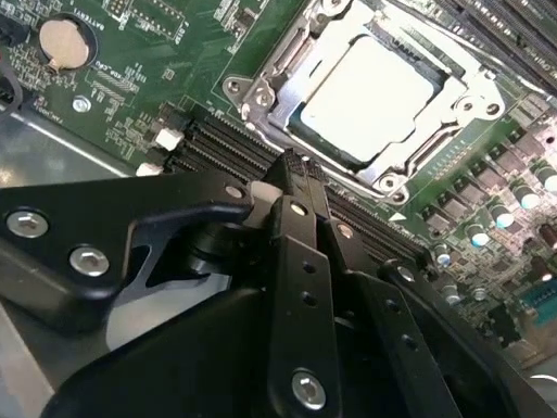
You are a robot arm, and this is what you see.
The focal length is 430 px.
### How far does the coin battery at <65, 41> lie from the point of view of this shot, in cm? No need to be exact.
The depth is 17 centimeters.

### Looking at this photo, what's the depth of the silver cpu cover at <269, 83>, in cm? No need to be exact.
Approximately 17 centimeters.

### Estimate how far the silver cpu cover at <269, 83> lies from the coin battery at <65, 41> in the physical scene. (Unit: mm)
roughly 83 millimeters

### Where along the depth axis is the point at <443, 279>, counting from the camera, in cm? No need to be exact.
Depth: 24 centimeters.

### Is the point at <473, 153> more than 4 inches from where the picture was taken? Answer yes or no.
Yes

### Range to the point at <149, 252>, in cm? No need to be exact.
I'd estimate 9 centimeters.

